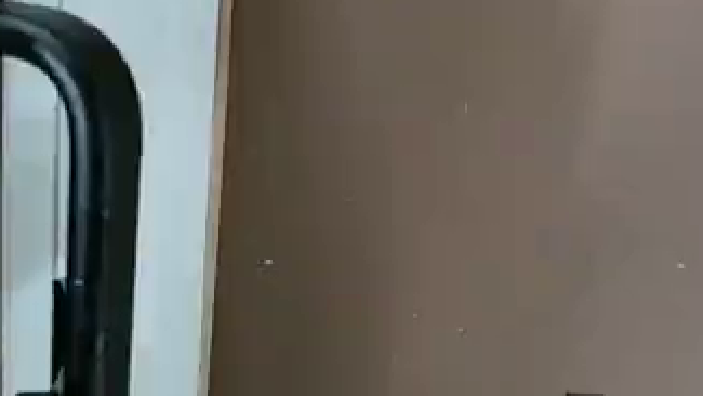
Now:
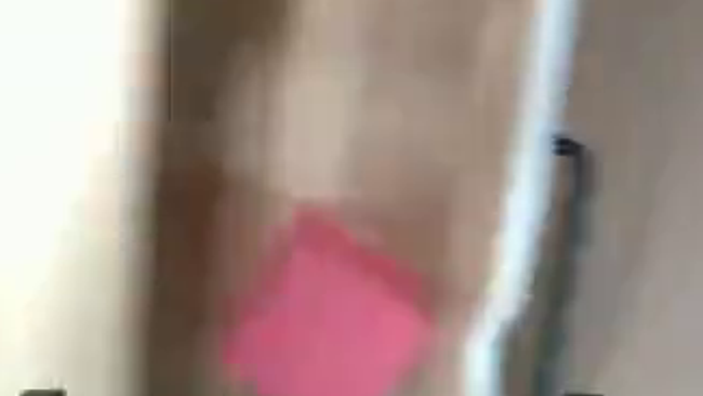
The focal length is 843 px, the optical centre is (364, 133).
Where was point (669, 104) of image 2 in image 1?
out of view
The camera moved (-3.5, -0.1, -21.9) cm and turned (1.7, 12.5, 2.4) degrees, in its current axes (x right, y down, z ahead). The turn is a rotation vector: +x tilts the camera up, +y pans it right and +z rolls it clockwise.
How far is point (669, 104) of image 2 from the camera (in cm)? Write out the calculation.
In image 1: out of view, so can't triangulate
Estimated depth ≈ 48.9 cm
